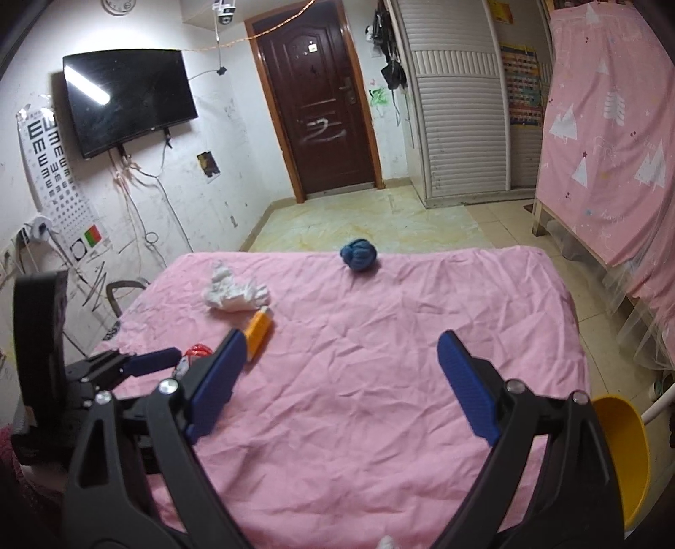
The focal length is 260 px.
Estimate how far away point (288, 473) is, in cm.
12.4
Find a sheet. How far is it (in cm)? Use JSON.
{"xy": [345, 441], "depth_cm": 14.1}
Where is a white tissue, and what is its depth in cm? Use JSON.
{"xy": [228, 296], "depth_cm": 25.6}
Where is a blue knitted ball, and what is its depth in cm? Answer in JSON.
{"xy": [359, 254], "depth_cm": 26.9}
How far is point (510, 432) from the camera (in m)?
0.049
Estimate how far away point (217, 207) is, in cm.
168.2
